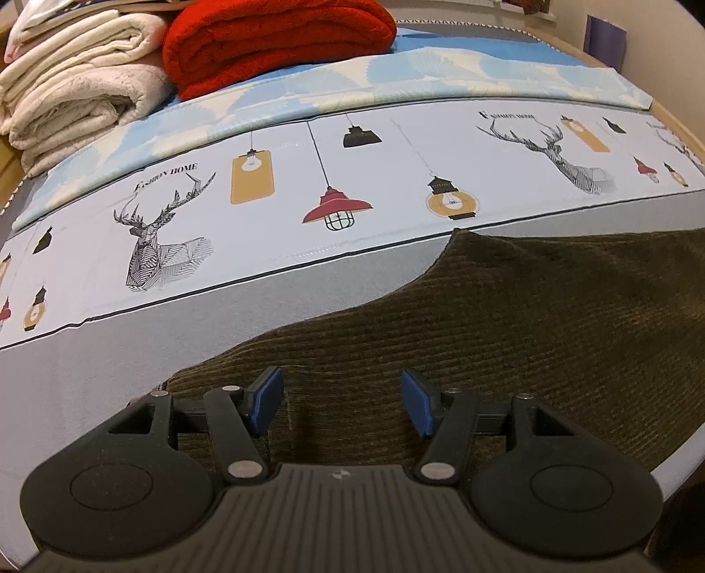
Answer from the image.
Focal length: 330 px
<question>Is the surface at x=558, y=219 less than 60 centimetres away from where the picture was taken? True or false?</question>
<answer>True.</answer>
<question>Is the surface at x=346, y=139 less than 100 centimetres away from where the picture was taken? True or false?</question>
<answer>True.</answer>
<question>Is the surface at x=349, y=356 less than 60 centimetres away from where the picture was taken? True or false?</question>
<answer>True.</answer>
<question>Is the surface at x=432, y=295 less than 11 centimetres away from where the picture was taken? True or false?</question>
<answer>False.</answer>
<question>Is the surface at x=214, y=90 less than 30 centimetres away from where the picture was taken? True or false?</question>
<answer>False.</answer>
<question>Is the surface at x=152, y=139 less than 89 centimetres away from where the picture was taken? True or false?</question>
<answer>True.</answer>
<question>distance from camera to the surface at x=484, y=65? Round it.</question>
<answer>64 centimetres.</answer>
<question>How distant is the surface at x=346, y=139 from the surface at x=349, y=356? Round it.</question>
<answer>37 centimetres.</answer>
